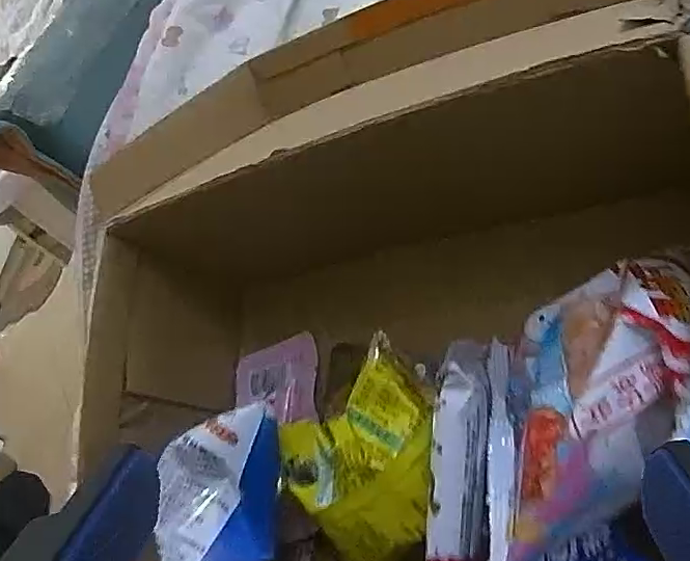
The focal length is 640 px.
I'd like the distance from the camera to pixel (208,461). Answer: 25.1cm
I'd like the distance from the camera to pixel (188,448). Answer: 25.7cm
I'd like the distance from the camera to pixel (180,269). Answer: 35.1cm
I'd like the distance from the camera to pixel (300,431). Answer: 26.5cm
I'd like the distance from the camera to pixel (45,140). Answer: 54.6cm
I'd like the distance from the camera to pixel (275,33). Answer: 58.4cm
